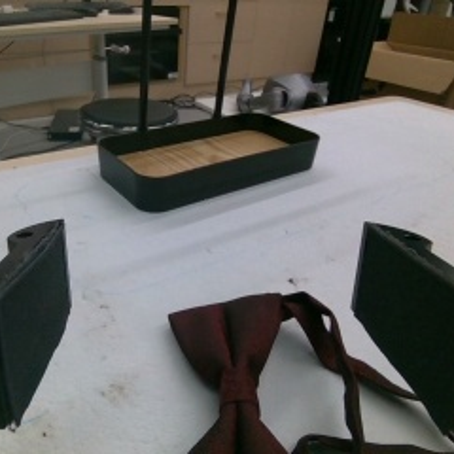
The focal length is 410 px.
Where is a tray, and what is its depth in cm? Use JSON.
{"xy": [165, 157], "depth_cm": 39.1}
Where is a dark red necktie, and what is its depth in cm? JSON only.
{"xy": [226, 331], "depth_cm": 19.2}
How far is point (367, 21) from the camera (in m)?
1.289
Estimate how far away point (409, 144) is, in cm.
47.5
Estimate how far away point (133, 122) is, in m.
1.202
